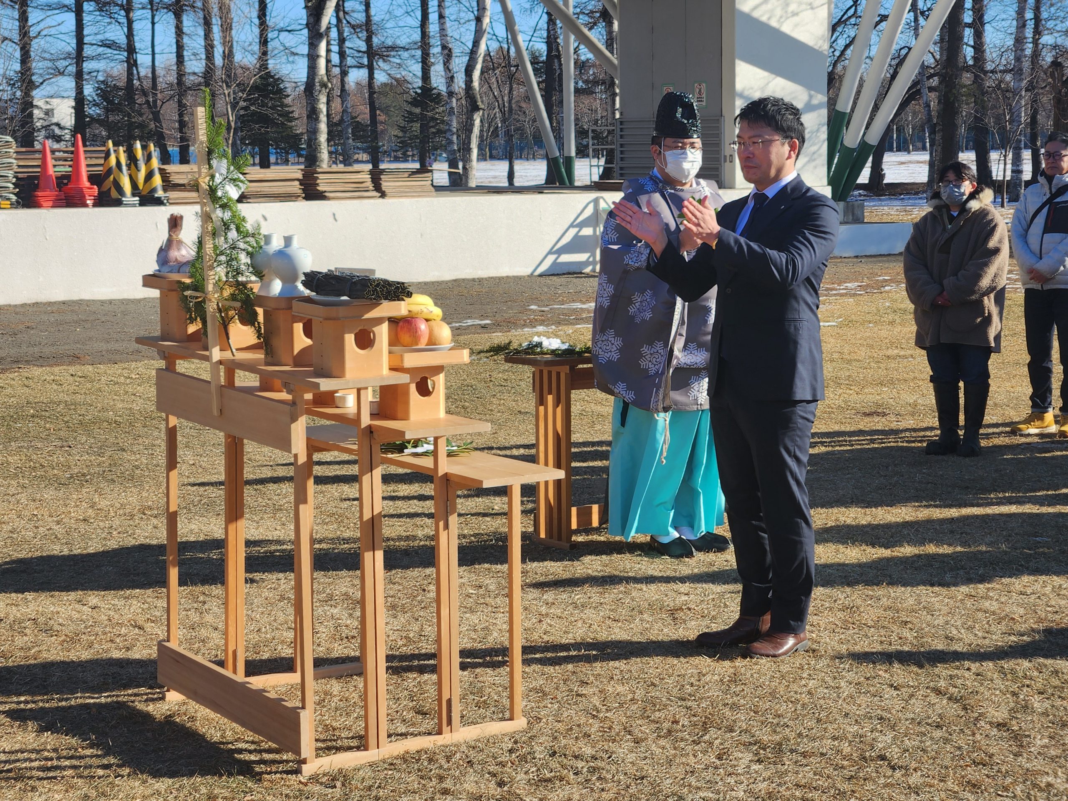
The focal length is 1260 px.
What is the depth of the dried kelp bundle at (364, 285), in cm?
375.6
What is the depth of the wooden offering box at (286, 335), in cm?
396.7
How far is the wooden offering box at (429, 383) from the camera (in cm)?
397.7
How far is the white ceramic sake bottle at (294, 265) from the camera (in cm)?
405.1
